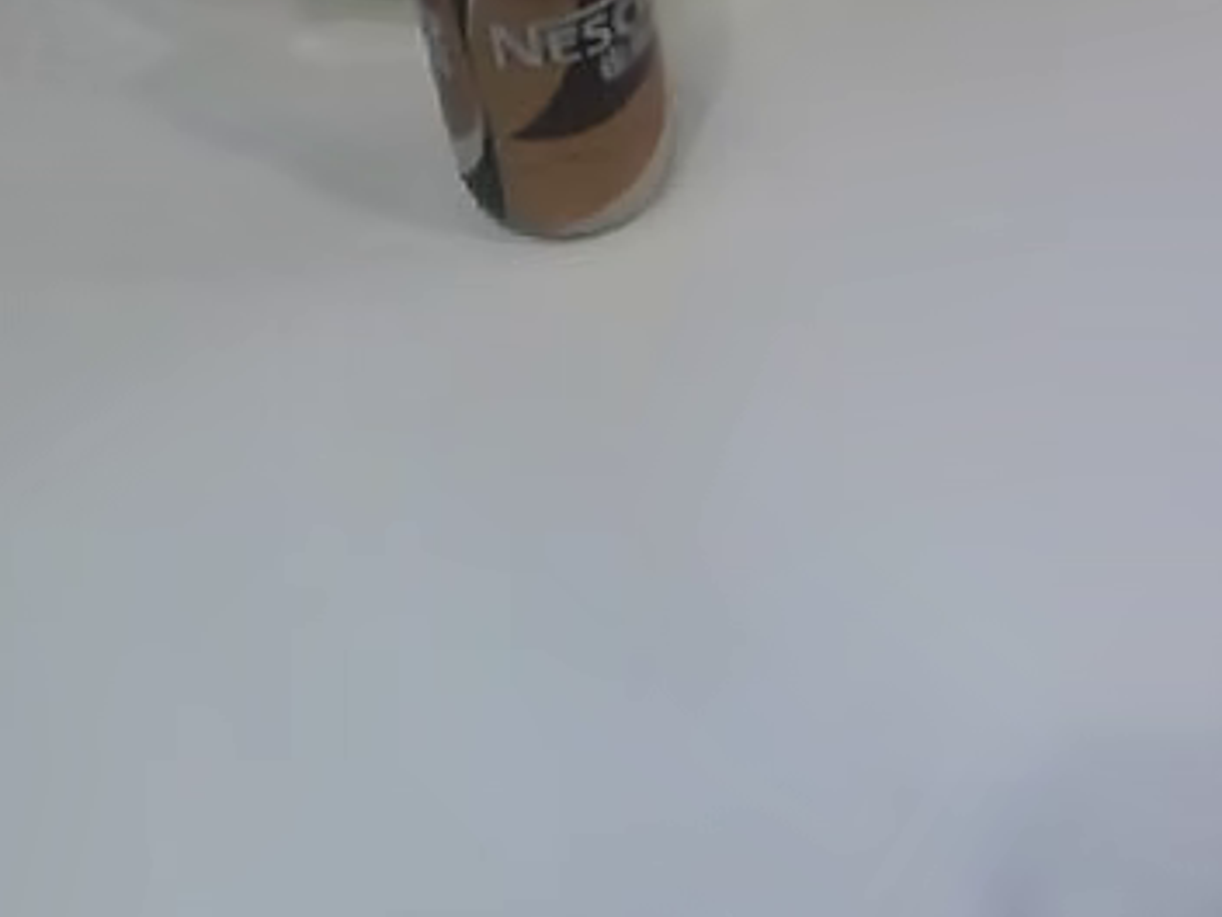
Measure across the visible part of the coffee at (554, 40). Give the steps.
True size ≈ 5.4 cm
Edge pixels: (433, 60), (653, 24)
Size in pixels = √((653 − 433)² + (60 − 24)²) = 223 px
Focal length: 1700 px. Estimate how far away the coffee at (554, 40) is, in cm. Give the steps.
Distance from the camera = focal length × true size ÷ size in pixels = 1700 × 5.4 ÷ 223 = 41.2 cm
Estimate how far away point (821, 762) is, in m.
0.374
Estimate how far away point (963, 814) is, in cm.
36.6
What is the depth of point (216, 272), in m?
0.454
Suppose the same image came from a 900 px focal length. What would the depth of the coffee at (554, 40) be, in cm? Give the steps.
Distance from the camera = focal length × true size ÷ size in pixels = 900 × 5.4 ÷ 223 = 21.8 cm
